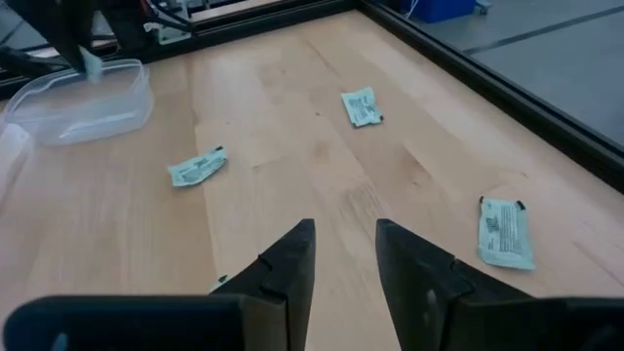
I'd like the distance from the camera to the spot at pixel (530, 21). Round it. 227 centimeters
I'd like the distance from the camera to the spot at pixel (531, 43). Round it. 205 centimeters
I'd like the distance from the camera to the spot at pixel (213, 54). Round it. 49 centimeters
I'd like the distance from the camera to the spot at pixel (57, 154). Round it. 35 centimeters
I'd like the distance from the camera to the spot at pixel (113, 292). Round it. 23 centimeters
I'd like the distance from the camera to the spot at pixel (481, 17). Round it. 242 centimeters
